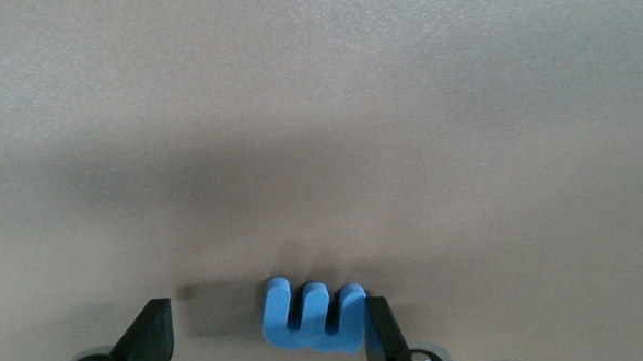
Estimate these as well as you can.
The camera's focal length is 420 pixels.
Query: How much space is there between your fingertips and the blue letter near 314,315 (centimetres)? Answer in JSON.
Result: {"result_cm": 2.4}
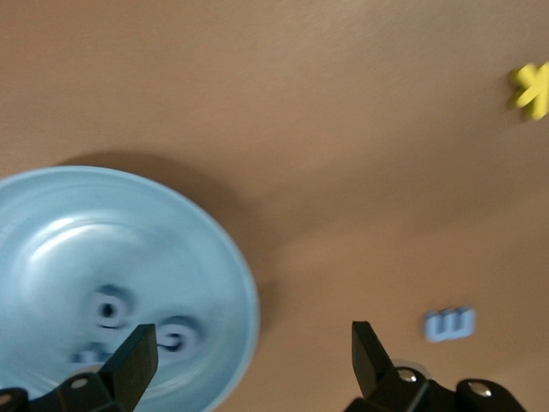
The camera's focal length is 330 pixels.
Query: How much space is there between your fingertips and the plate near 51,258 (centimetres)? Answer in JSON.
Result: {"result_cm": 14.7}
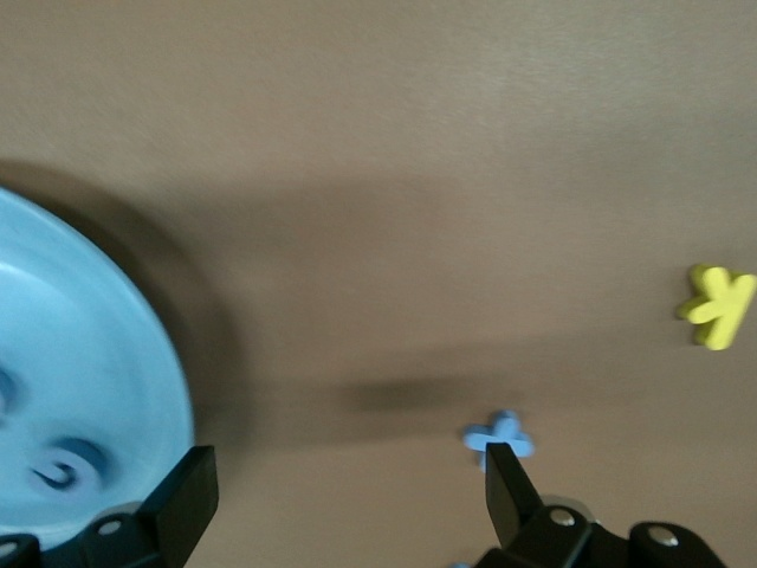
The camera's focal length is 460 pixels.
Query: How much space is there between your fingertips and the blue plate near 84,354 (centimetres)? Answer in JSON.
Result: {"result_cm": 12.6}
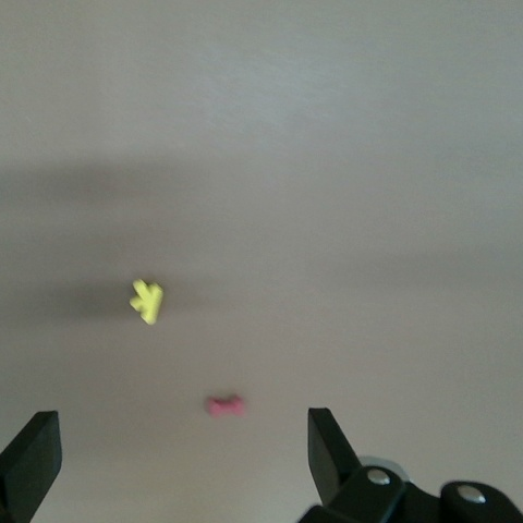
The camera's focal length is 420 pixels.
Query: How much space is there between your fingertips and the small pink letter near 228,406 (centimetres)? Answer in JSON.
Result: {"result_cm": 25.6}
